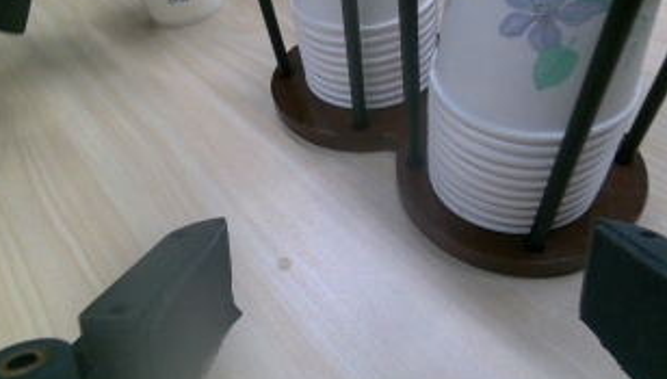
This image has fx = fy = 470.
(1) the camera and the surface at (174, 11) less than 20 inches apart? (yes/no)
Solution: Yes.
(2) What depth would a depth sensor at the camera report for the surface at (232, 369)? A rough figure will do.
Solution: 7 inches or so.
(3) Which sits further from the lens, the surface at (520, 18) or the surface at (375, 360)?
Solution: The surface at (375, 360) is deeper.
